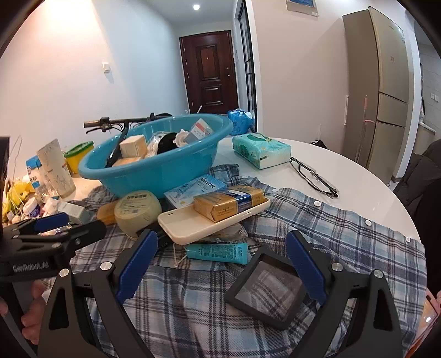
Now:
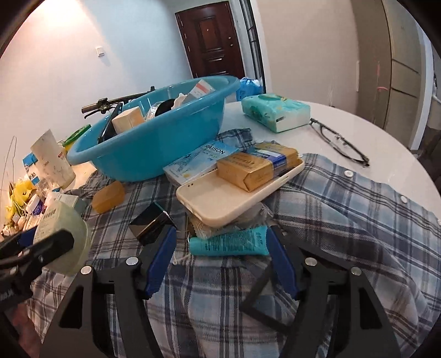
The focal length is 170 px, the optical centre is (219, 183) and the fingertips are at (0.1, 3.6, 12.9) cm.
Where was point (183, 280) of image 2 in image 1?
[179, 280]
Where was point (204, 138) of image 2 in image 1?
[199, 171]
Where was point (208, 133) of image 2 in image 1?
[203, 167]
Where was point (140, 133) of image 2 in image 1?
[146, 165]
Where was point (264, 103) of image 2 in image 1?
[252, 143]
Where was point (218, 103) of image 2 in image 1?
[213, 145]
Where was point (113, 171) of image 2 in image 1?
[119, 191]
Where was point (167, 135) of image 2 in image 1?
[169, 168]
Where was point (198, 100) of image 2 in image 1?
[197, 142]
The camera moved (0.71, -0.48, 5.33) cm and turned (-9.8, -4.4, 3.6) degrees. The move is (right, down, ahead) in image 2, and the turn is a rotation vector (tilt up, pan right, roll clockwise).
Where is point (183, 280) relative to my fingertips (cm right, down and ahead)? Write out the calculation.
Match in image 1: (179, 280)
Lens distortion: too large to triangulate
Depth by eye ≈ 13.1 cm
Right of the camera ≈ -3.2 cm
Down from the camera ≈ 8.6 cm
From the fingertips = (right, down, depth) - fingertips = (-3.2, 8.6, 13.1) - (0.1, 3.6, 12.9) = (-3.3, 5.0, 0.2) cm
Between the fingers? no
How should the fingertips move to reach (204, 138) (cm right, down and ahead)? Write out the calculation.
Match in image 1: (199, 171)
Lens distortion: small
Without the rotation = (199, 171) rotated by (9.8, 4.4, -3.6) degrees = (210, 142)
Shift in x = 210 - 204 = 6 px, too small to triangulate
Depth by eye ≈ 24.0 cm
Right of the camera ≈ -2.2 cm
Down from the camera ≈ -6.6 cm
From the fingertips = (right, down, depth) - fingertips = (-2.2, -6.6, 24.0) - (0.1, 3.6, 12.9) = (-2.3, -10.2, 11.1) cm
Between the fingers? no
